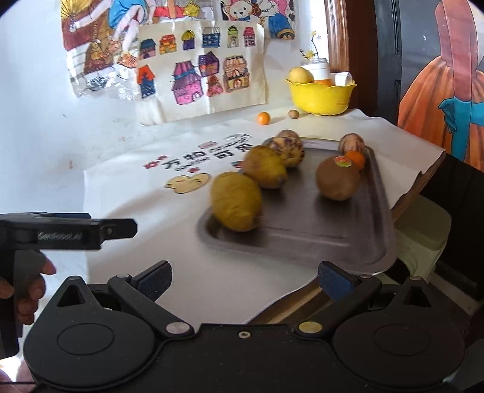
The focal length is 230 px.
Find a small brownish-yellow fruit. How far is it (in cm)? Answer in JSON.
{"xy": [236, 197], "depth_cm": 21.8}
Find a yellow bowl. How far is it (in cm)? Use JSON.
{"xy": [316, 99], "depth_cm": 52.7}
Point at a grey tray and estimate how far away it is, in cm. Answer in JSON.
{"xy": [305, 227], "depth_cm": 24.0}
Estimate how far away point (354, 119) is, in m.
0.548
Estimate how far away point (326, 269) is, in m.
0.109
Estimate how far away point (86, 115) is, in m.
0.394
